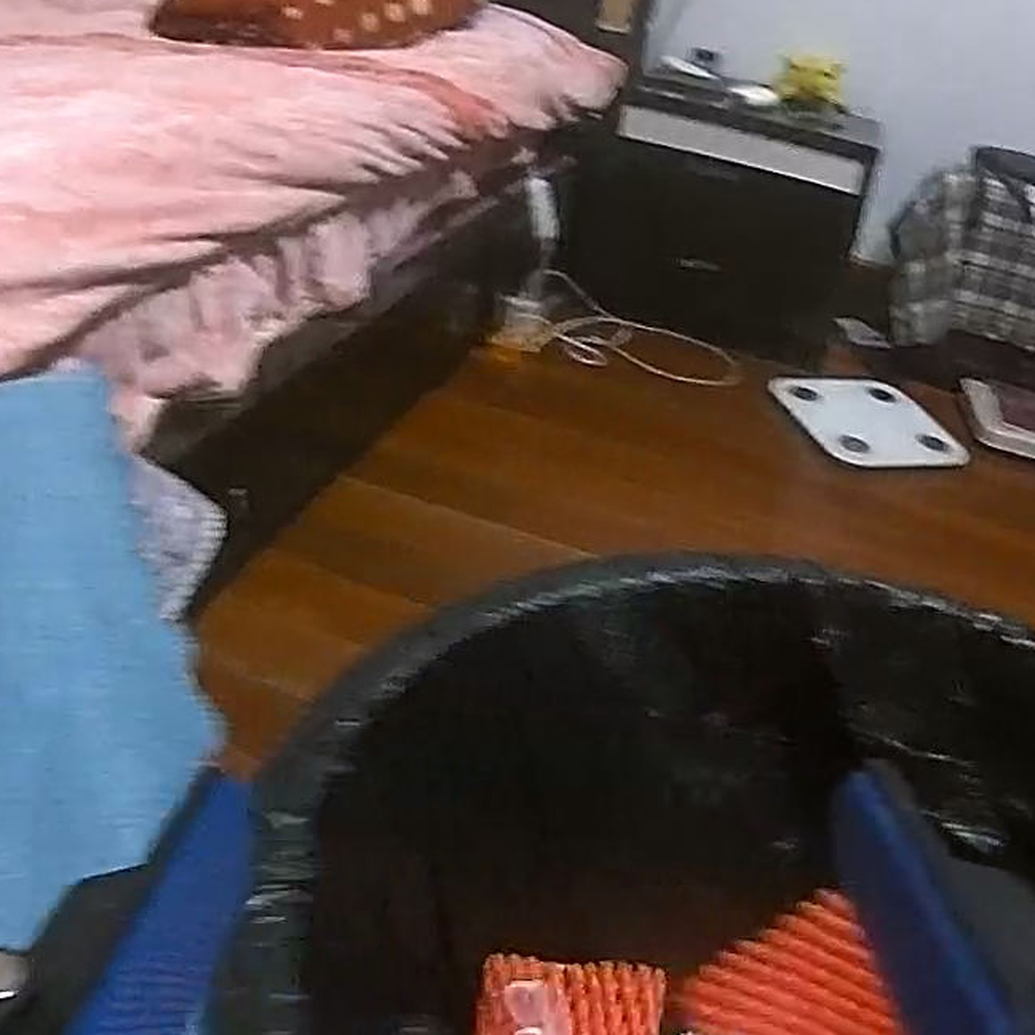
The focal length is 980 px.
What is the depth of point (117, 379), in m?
0.828
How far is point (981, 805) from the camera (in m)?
0.358
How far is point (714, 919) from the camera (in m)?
0.369
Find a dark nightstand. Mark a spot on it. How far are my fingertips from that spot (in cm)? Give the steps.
Where the fingertips would meet: pixel (541, 771), depth ≈ 13.1 cm
Dark nightstand: pixel (716, 218), depth ≈ 173.9 cm
Ahead = object depth - fingertip depth = 173.9 - 13.1 = 160.8 cm
Right of the fingertips ≈ 32.1 cm
Down from the fingertips ≈ -58.7 cm
Straight-line distance = √(ahead² + right² + down²) = √(160.8² + 32.1² + (-58.7)²) = 174.2 cm
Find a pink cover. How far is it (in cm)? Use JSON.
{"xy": [24, 210], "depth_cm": 70.7}
